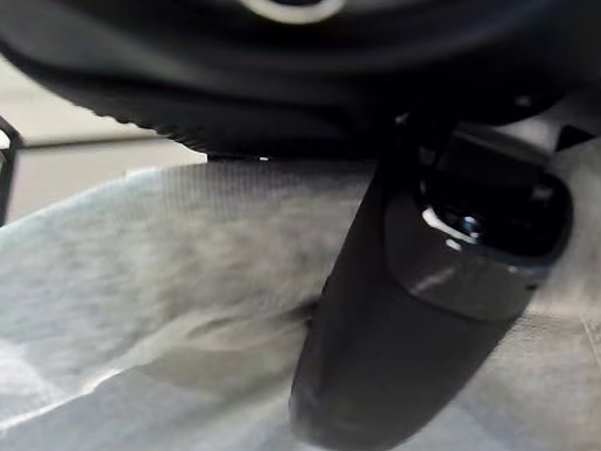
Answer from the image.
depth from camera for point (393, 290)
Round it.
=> Depth: 0.06 m.
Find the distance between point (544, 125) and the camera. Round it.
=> Roughly 0.05 m from the viewpoint.
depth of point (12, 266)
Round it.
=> That's 0.12 m.
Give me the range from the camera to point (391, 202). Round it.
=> Maybe 0.06 m.
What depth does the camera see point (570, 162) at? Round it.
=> Depth: 0.06 m.
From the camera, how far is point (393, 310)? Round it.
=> About 0.06 m.
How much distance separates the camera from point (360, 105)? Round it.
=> The depth is 0.06 m.
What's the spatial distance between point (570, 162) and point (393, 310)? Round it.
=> Straight line: 0.04 m.
